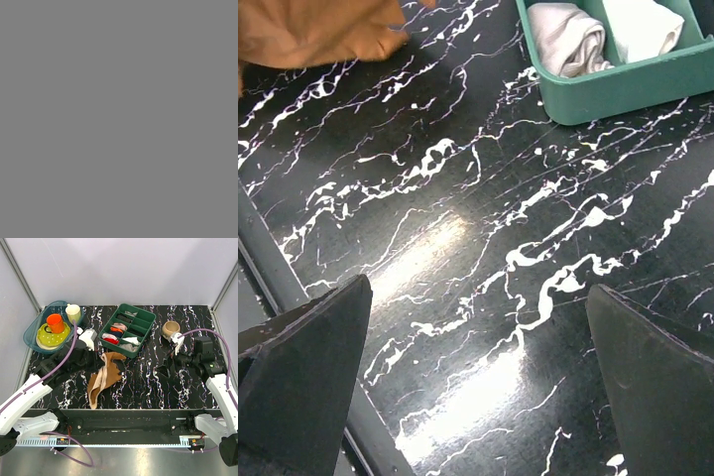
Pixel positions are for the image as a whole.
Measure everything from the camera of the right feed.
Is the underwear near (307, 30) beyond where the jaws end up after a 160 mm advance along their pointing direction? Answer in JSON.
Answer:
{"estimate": true}
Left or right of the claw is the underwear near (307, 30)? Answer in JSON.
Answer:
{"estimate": "left"}
